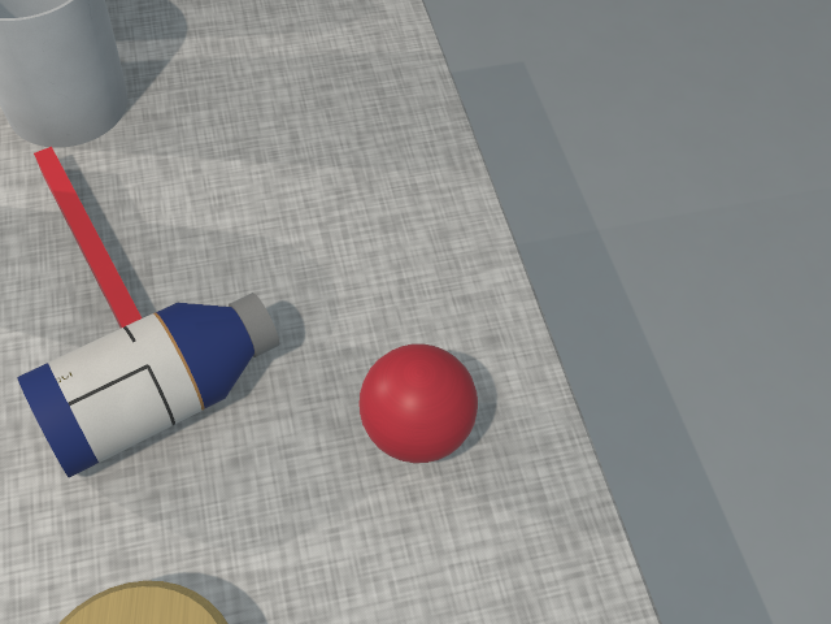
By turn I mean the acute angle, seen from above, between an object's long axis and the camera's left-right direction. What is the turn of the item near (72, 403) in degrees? 32
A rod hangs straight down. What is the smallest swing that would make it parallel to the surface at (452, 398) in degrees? 51
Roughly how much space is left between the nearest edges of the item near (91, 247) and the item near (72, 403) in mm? 7
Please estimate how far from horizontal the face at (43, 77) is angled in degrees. 89
